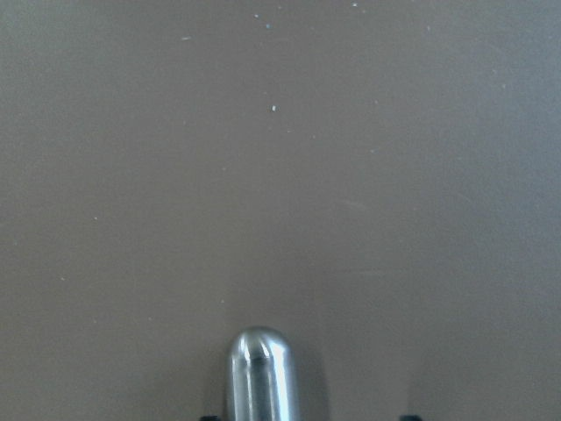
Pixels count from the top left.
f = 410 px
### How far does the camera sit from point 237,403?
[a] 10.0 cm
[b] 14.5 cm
b

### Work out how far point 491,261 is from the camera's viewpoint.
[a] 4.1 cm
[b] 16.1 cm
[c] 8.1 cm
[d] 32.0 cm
b

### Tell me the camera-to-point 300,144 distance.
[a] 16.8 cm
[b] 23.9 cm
a

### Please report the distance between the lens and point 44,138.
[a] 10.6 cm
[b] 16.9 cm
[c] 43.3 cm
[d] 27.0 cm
b

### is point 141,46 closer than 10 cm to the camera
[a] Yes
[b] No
b

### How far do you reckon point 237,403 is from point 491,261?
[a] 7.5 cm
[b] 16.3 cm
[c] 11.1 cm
c

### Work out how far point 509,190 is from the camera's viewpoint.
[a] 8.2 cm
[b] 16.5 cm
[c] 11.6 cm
b

